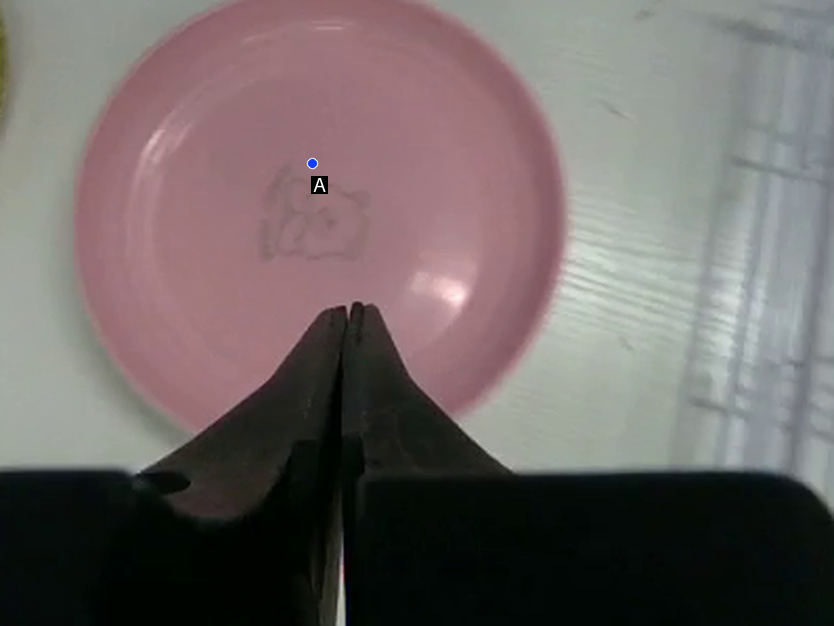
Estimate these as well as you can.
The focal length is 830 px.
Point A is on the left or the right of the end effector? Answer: left
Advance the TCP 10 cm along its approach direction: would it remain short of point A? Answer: yes
